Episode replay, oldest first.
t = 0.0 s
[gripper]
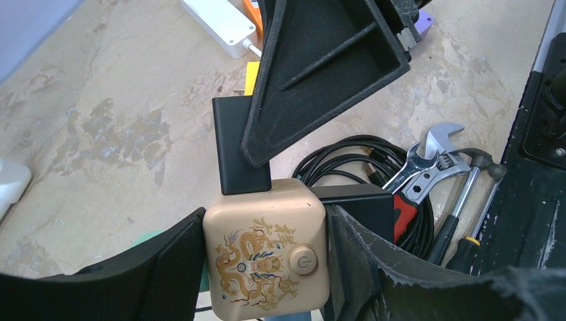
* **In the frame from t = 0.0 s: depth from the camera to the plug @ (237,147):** 14.0 centimetres
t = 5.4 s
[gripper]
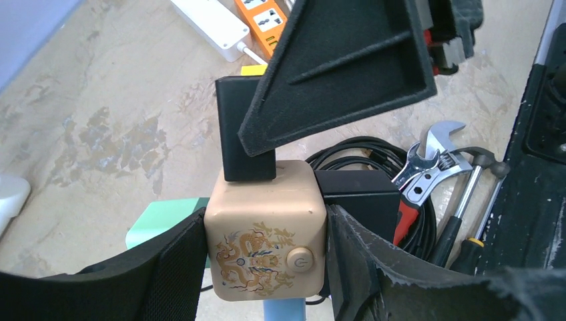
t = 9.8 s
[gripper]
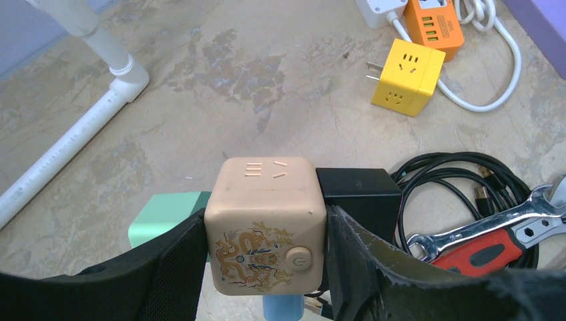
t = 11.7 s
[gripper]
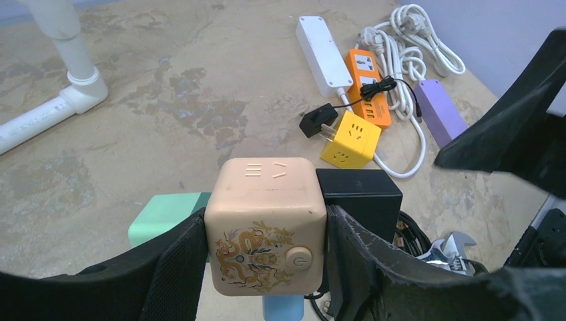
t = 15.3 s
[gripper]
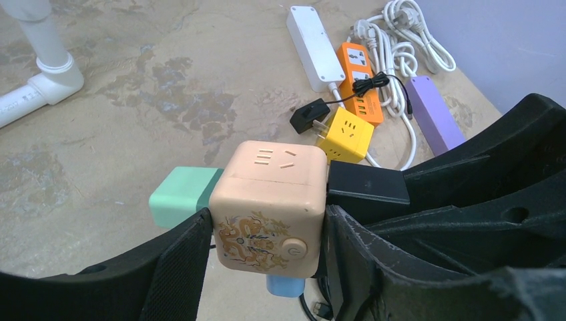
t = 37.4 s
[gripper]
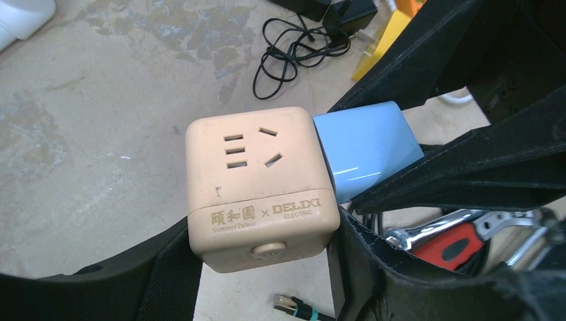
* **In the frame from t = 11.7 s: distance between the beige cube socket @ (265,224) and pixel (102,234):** 28.1 centimetres
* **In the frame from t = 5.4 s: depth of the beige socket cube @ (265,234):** 12.8 centimetres
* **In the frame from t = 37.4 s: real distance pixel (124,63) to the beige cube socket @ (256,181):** 25.5 centimetres
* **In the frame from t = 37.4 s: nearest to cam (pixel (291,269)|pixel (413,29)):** pixel (413,29)
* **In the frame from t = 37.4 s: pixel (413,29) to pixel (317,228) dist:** 9.1 centimetres
